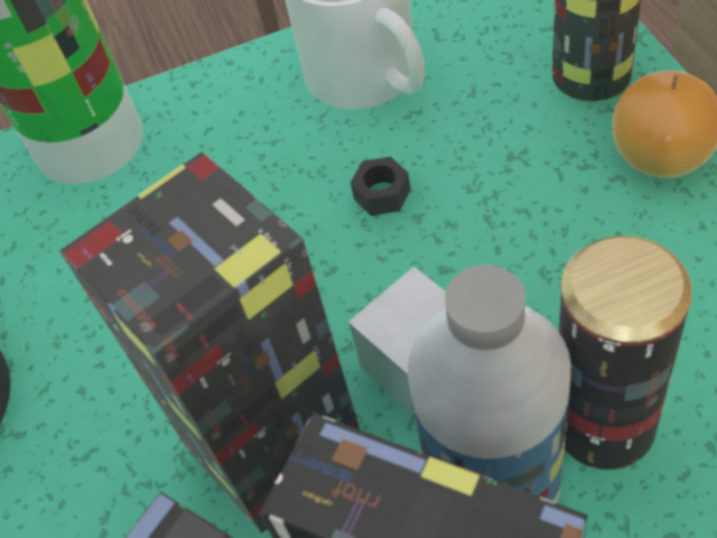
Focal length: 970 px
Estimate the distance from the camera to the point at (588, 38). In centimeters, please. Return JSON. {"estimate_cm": 58.9}
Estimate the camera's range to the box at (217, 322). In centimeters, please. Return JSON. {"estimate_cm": 36.3}
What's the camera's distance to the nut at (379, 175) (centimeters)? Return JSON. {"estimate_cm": 61.4}
